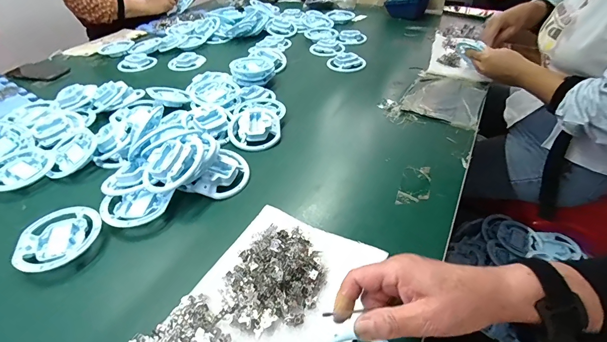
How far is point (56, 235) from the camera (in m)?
0.435
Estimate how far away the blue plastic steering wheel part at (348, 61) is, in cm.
89.5
